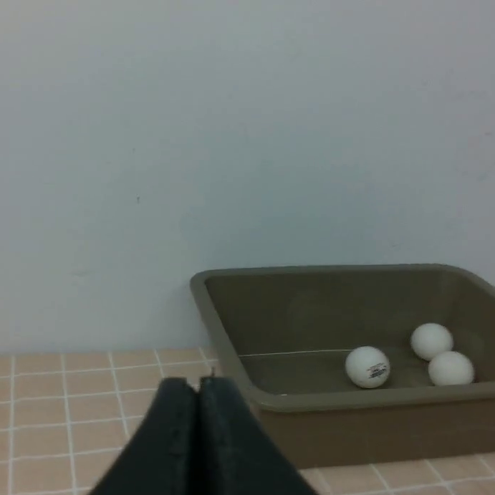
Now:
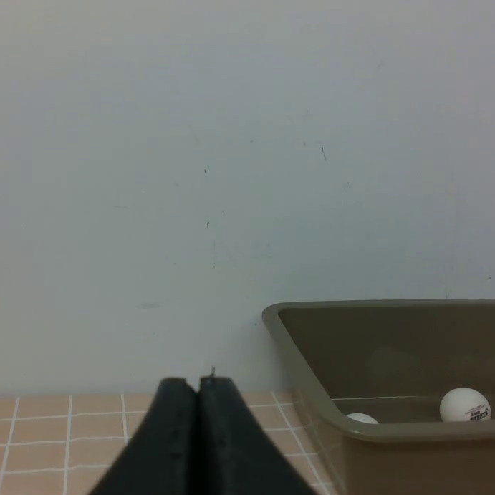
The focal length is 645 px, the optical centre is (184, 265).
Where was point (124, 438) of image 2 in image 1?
[64, 398]
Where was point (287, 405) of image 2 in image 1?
[213, 361]
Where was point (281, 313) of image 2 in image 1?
[207, 281]
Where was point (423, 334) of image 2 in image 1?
[336, 296]
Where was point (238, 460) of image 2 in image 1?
on the gripper
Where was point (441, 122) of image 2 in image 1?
[358, 104]
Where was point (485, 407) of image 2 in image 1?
[384, 365]
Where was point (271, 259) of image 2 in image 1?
[201, 230]
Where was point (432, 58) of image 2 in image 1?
[352, 44]
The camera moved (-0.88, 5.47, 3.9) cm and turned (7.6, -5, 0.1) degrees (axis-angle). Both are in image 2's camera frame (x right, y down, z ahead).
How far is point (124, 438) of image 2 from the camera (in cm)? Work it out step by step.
Same point in image 1: (64, 398)
Lens distortion: small
Corrected for the turn = (64, 398) rotated by (-7.6, 5, -0.1) degrees = (118, 488)
Parallax in y = 488 − 438 = 50 px
Pixels from centre = 488 − 265 = 223 px
Depth = (focal length × move down − pixels from centre × move ahead) ÷ parallax = (645 × 5.47 − 223 × 3.9) ÷ 50 = (3528.15 − 869.7) ÷ 50 = 2658.45 ÷ 50 = 53.2 cm
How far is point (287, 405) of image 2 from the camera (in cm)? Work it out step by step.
Same point in image 1: (213, 361)
Lens distortion: small
Corrected for the turn = (213, 361) rotated by (-7.6, 5, -0.1) degrees = (272, 452)
Parallax in y = 452 − 405 = 47 px
Pixels from centre = 452 − 265 = 187 px
Depth = (focal length × move down − pixels from centre × move ahead) ÷ parallax = (645 × 5.47 − 187 × 3.9) ÷ 47 = (3528.15 − 729.3) ÷ 47 = 2798.85 ÷ 47 = 59.5 cm
